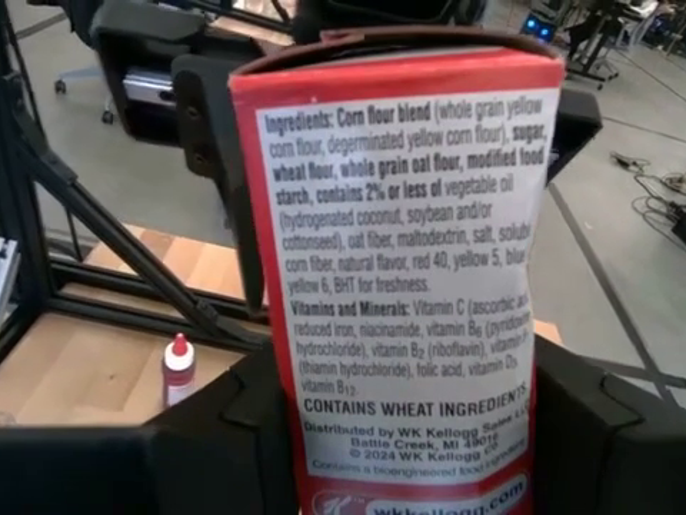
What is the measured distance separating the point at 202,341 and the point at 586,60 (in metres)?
6.368

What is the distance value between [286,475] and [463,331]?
37mm

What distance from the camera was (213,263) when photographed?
2.338ft

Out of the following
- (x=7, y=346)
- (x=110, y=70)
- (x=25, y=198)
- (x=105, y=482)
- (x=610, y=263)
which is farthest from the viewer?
(x=610, y=263)

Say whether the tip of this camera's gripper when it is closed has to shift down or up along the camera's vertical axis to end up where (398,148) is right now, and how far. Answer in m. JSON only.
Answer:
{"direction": "up", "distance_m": 0.031}

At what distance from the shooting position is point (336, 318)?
6.5 centimetres

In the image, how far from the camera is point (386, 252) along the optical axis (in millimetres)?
61

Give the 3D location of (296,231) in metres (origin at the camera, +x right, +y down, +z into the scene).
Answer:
(-0.006, -0.004, 0.063)

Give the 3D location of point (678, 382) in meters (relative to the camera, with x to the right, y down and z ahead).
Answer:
(1.520, 0.567, 2.028)

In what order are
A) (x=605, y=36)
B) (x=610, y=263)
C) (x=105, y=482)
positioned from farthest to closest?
(x=605, y=36) → (x=610, y=263) → (x=105, y=482)

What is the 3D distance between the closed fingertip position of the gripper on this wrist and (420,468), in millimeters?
41

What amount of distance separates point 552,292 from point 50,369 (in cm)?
225.9

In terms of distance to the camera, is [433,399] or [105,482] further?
[433,399]

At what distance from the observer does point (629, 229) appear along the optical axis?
120.14 inches

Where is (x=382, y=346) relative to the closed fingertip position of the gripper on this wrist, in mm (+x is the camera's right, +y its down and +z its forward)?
(-10, -5, -43)

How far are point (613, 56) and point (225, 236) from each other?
636.1 centimetres

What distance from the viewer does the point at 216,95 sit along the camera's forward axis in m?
0.149

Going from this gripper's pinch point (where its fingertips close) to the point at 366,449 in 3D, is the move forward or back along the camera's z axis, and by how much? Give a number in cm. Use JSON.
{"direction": "back", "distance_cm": 3.8}

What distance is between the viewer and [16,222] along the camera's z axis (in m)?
0.500

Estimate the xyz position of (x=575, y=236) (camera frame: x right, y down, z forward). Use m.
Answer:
(1.438, -0.129, 2.803)

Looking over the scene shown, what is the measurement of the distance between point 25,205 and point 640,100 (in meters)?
6.460

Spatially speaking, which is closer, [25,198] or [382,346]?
[382,346]

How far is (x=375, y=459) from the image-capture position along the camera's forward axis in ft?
0.234

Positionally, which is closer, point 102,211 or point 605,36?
point 102,211

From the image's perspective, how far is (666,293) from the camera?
8.426 feet

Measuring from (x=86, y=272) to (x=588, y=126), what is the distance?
0.621m

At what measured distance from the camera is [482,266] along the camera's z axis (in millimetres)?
61
